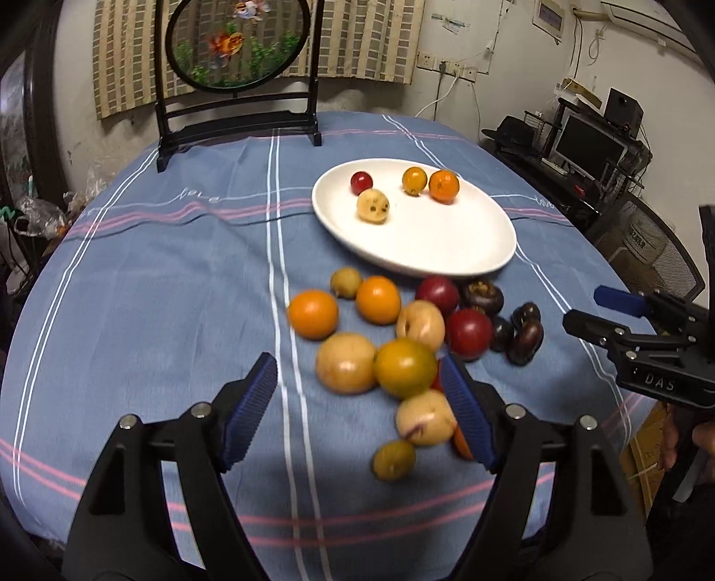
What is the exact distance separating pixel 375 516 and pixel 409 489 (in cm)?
2.8

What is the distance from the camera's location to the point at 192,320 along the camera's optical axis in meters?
0.20

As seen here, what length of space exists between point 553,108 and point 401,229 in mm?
1742

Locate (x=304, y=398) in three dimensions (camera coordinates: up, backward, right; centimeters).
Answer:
(-7.9, -17.7, -3.6)

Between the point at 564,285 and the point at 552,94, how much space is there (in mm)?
1640

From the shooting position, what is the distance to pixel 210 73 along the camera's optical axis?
373mm

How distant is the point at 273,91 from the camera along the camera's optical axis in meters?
0.93

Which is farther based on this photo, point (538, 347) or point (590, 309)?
point (590, 309)

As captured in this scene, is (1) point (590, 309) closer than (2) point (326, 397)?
No

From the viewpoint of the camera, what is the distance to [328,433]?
0.16 meters

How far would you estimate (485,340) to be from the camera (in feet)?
0.63

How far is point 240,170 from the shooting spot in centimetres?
39.3

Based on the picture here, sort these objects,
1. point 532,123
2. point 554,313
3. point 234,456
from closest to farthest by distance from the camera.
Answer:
1. point 234,456
2. point 554,313
3. point 532,123

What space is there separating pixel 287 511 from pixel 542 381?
0.23m

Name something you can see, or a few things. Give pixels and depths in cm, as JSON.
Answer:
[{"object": "greenish-yellow round fruit", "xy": [404, 367], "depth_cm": 15.4}]

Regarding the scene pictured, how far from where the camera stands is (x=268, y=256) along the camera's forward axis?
272mm

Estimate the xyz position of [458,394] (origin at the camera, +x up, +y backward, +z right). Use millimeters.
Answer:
(-41, -91, 38)

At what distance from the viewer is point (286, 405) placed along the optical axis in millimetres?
171
